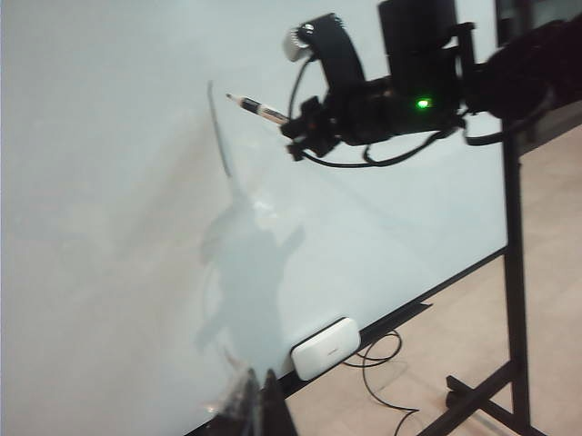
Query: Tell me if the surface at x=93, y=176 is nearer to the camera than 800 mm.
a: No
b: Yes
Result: b
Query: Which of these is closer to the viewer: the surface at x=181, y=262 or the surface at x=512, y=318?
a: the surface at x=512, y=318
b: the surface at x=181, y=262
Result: b
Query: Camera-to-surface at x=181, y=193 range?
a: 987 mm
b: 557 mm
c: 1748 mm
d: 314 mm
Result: b
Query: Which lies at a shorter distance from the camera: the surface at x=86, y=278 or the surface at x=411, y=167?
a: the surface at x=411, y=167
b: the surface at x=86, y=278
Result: b
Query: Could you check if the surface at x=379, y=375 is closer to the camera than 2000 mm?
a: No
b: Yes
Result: b
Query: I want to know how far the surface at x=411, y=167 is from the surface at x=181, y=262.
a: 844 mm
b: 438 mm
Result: b
